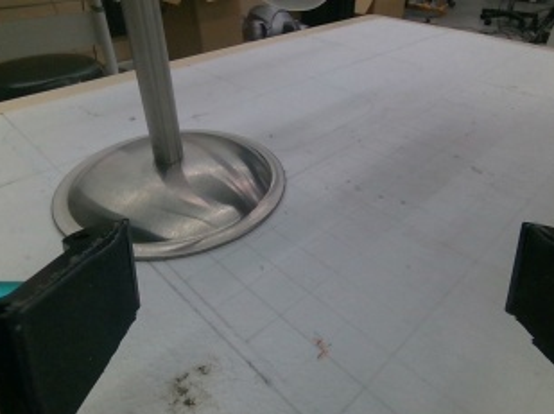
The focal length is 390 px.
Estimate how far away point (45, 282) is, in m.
0.065
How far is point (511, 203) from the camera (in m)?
0.256
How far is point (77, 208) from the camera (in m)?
0.233
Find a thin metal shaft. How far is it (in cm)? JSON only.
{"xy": [153, 70], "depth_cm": 22.1}
